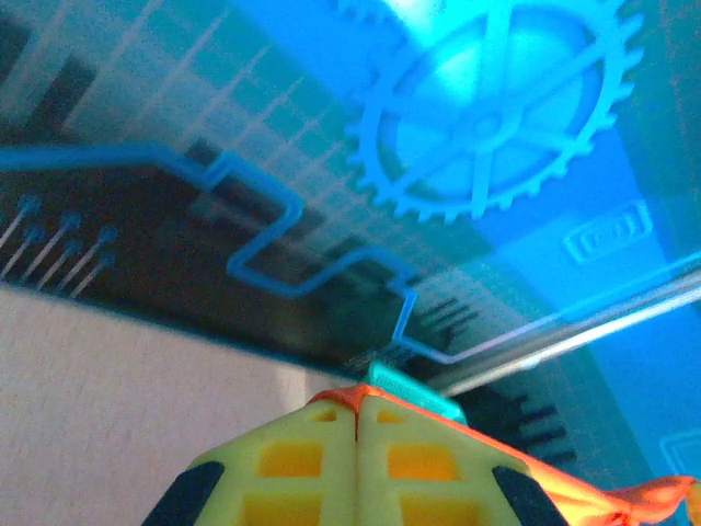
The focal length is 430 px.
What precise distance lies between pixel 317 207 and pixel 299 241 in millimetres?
61

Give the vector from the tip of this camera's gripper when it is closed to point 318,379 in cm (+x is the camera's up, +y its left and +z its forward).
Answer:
(-18.5, 6.2, 70.6)

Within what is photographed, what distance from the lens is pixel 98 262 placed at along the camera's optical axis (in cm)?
48.8

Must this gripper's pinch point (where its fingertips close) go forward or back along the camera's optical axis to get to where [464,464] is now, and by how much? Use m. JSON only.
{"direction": "back", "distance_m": 0.030}

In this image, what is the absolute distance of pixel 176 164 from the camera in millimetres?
400

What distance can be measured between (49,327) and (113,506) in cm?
20.9

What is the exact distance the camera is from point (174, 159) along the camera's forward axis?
1.295 ft

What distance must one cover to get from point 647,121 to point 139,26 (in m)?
0.50

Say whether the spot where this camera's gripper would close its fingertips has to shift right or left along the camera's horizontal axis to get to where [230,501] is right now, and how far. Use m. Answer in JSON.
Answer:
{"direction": "left", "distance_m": 0.017}

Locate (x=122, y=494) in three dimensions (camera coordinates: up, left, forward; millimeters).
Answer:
(-251, 247, 457)

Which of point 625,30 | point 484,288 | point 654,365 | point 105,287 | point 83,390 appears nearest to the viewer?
point 625,30

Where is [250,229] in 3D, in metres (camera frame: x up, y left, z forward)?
(0.038, 0.115, 0.490)

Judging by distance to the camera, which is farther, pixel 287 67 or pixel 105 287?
pixel 105 287

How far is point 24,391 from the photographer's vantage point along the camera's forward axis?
43.3 cm

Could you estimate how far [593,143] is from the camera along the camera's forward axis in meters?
0.47

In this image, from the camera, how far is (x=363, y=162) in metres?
0.44

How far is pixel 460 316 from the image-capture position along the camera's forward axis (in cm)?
76.8

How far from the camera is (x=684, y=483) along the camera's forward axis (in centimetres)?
43.9

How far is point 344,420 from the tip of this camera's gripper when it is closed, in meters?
0.02

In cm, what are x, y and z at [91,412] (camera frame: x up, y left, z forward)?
(-16.8, 29.0, 47.2)

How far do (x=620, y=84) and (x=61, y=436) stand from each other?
0.67 metres

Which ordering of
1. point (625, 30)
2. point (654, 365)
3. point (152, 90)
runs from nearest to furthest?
point (152, 90) → point (625, 30) → point (654, 365)

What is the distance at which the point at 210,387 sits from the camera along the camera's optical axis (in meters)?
0.61

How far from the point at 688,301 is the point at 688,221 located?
0.22 meters

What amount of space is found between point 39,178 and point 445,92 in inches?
14.84

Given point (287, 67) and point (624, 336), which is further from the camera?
point (624, 336)

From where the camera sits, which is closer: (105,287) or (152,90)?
(152,90)
